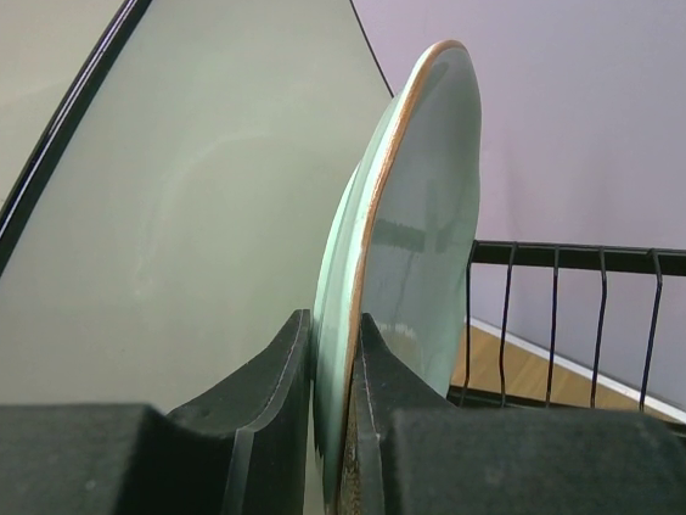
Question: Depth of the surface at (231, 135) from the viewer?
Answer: roughly 0.143 metres

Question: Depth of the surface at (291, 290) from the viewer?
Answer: roughly 0.172 metres

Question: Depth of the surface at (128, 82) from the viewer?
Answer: roughly 0.111 metres

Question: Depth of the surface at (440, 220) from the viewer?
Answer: roughly 0.229 metres

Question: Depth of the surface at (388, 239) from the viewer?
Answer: roughly 0.191 metres

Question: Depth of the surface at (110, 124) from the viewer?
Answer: roughly 0.108 metres

